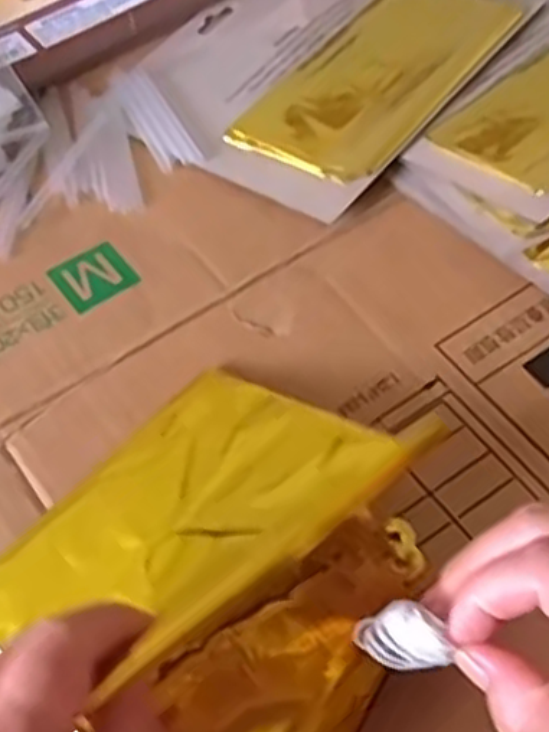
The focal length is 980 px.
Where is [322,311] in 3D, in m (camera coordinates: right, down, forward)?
(0.021, -0.024, 0.435)

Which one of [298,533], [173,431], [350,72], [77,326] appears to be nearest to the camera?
[298,533]

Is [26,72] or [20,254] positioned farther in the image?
[26,72]

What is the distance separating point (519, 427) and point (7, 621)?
0.214 metres

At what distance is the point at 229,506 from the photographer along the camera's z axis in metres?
0.354

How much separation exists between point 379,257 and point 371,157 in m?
0.053

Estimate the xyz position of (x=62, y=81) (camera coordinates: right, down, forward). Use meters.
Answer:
(-0.114, -0.153, 0.540)

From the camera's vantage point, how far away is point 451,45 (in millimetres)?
507

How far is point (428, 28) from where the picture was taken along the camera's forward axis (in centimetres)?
52.5

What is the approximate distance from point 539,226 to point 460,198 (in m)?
0.044

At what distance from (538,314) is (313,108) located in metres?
0.160

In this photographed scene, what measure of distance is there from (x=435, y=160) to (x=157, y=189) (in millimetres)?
134

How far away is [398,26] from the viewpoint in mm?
527

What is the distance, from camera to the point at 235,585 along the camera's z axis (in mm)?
330

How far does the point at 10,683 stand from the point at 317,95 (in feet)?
1.140

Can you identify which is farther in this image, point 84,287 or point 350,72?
point 350,72

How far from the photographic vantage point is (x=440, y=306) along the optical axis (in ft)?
1.428

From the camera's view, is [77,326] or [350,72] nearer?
[77,326]

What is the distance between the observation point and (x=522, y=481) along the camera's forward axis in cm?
38.4

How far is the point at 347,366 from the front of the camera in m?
0.419

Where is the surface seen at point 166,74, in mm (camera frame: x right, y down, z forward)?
(-58, -155, 534)

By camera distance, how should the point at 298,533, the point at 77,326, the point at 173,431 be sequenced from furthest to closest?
the point at 77,326 → the point at 173,431 → the point at 298,533

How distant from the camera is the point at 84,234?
474 millimetres
